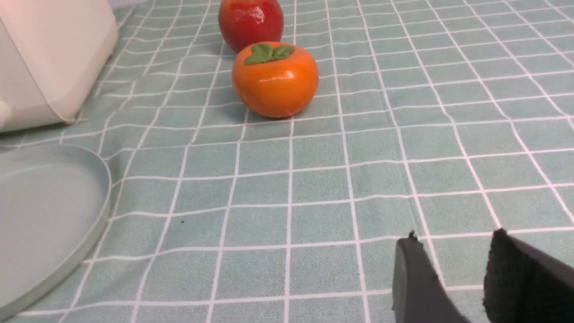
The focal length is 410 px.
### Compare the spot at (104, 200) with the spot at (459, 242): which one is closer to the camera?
Going with the spot at (459, 242).

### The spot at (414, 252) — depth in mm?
Approximately 101mm.

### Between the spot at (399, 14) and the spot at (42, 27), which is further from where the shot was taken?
The spot at (399, 14) is more distant.

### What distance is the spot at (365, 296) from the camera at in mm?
I'd say 249mm.

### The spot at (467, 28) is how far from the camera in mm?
Roughly 505mm.

